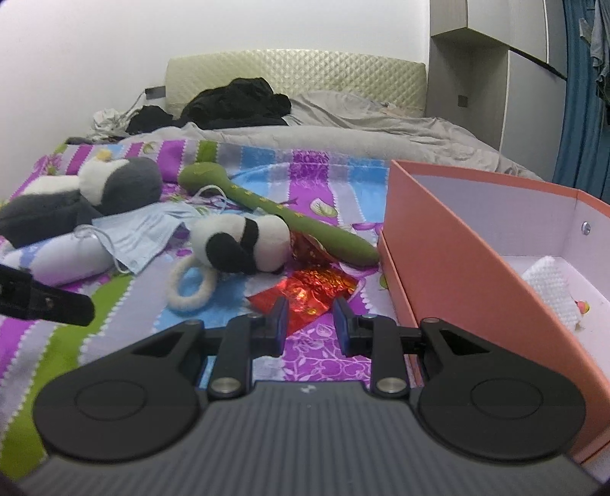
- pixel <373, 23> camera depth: 1550 millimetres
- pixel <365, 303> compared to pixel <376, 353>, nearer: pixel <376, 353>
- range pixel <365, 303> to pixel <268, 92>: 1027 millimetres
